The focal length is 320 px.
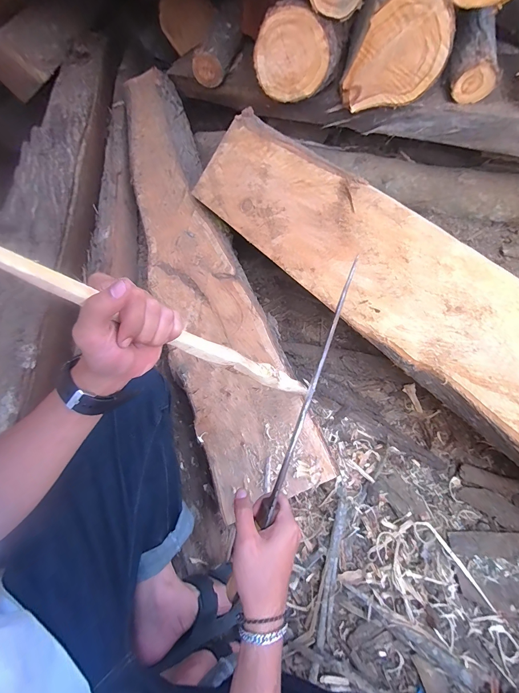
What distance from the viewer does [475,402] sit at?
0.661 metres

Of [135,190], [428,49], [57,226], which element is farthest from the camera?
[135,190]

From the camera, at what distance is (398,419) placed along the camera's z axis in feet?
3.013

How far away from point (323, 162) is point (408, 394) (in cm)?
67.8

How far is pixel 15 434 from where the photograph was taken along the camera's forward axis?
0.312 metres

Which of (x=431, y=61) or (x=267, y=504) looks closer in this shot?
(x=267, y=504)

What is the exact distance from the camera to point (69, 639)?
15.62 inches

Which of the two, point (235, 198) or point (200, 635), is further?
point (235, 198)

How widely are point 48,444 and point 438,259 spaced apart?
0.757m

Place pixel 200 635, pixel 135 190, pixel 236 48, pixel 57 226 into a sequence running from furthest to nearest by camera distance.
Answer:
pixel 236 48 > pixel 135 190 > pixel 57 226 > pixel 200 635

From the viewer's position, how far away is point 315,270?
0.805 m

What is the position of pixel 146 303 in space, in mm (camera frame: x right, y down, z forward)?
(-93, -36, 263)

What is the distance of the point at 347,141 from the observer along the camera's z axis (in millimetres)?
1344

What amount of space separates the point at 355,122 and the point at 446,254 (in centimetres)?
63.6

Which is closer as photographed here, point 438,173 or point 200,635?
point 200,635

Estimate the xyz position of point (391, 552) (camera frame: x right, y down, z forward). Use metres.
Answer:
(0.315, 0.493, 0.762)

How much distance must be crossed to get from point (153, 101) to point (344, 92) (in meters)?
0.763

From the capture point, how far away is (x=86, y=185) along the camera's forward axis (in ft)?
3.755

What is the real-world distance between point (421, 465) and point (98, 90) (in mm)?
1924

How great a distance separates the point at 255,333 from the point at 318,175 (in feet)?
1.390

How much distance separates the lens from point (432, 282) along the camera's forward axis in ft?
2.264

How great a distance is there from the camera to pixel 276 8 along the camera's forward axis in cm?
80.8

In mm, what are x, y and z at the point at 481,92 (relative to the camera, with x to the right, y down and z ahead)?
(580, -663, 835)
